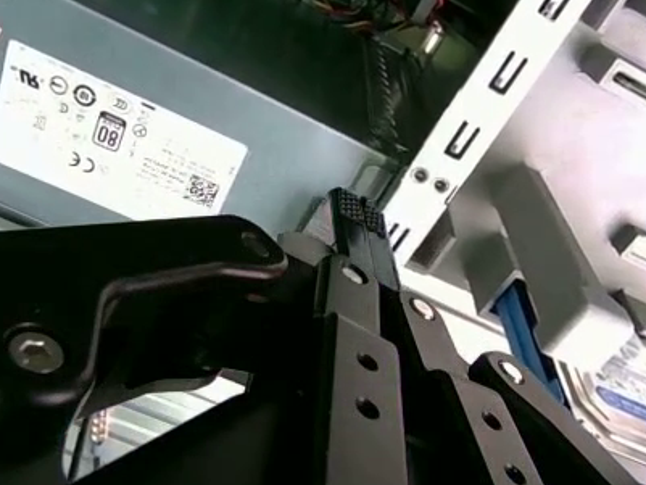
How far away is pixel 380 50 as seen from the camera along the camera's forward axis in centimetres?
31.3

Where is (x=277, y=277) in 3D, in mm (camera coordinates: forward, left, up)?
(118, 8, -7)

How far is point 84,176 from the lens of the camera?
21.1 centimetres

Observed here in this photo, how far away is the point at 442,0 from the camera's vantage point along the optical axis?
17.8cm

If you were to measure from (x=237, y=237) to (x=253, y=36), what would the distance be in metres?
0.14

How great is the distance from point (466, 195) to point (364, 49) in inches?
4.68

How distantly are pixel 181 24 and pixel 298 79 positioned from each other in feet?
0.14

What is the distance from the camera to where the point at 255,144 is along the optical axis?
20.4 cm

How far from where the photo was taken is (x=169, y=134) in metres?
0.20

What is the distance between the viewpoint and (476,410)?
3.78 inches

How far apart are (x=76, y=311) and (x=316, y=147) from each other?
134 mm

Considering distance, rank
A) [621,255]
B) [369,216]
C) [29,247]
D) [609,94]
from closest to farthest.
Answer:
[29,247], [369,216], [609,94], [621,255]

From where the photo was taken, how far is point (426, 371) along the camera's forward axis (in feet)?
0.35

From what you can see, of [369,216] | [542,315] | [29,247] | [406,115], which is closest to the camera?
[29,247]

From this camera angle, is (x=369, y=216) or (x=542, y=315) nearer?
(x=369, y=216)

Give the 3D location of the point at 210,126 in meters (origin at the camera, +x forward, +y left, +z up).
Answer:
(0.201, 0.035, 0.036)

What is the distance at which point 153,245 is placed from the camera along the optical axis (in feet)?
0.33

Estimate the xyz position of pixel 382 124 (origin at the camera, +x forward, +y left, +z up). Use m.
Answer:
(0.225, -0.021, 0.041)

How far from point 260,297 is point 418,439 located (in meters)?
0.04

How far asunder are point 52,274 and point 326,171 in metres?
0.13

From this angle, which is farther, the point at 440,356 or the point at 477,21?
the point at 477,21

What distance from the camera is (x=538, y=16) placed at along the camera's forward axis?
0.547 feet

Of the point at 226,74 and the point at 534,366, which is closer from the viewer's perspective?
the point at 226,74
